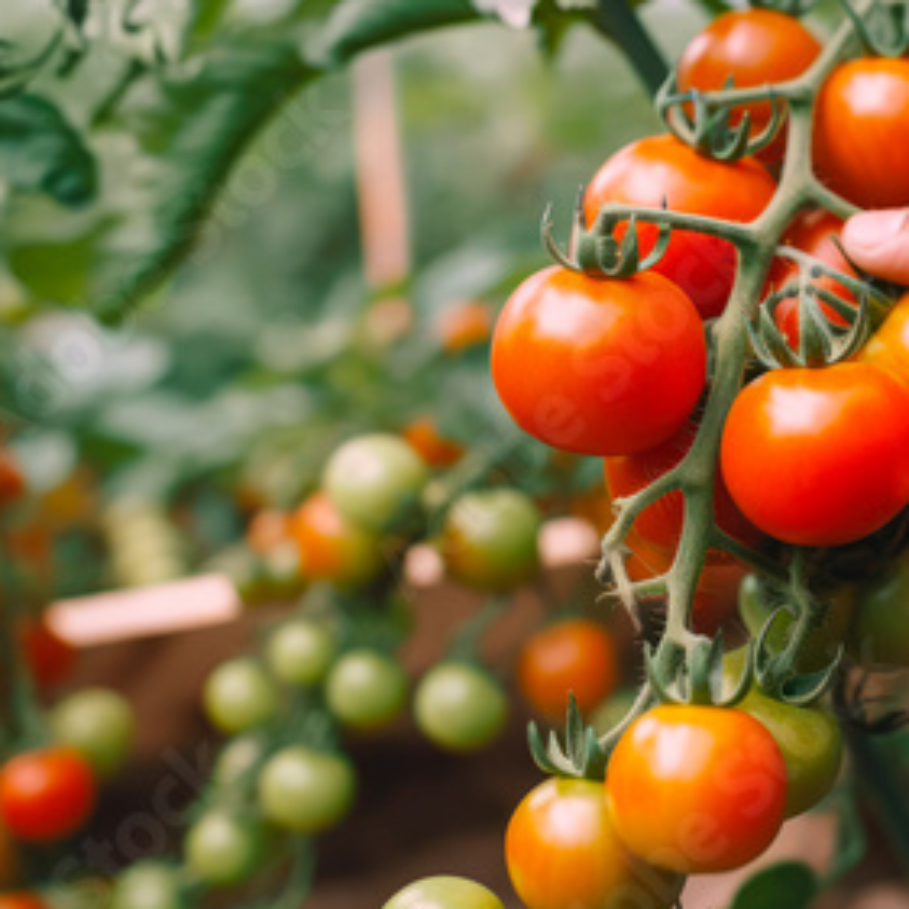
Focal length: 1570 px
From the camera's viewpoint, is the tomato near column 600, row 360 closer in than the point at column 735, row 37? Yes.
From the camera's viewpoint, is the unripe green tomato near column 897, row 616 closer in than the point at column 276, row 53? Yes.
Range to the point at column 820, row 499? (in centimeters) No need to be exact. About 28 centimeters.
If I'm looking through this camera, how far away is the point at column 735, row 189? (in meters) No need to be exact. About 0.32 meters.
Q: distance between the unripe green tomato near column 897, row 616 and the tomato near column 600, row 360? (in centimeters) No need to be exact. About 9 centimeters.
